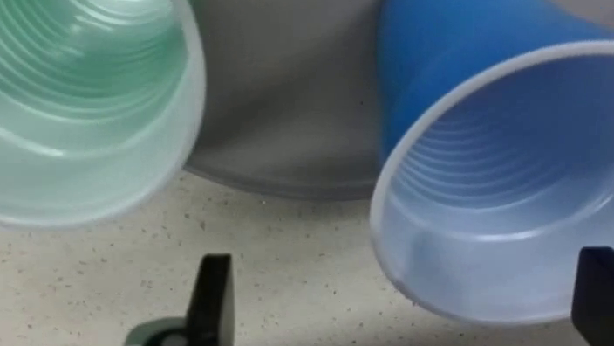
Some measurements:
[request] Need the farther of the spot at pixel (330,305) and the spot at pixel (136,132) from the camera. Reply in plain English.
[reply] The spot at pixel (330,305), I'd say.
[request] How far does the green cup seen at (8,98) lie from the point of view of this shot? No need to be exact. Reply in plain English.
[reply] 18 centimetres from the camera.
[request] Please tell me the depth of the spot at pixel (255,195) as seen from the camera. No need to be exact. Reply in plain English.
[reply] 31 centimetres, roughly.
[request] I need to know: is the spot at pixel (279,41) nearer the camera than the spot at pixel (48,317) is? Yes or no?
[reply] yes
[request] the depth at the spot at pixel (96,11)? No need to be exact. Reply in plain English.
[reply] Its depth is about 24 centimetres.
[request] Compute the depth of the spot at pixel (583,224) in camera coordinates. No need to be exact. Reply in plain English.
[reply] 19 centimetres.
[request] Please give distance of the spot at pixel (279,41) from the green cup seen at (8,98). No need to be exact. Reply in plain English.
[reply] My estimate is 11 centimetres.
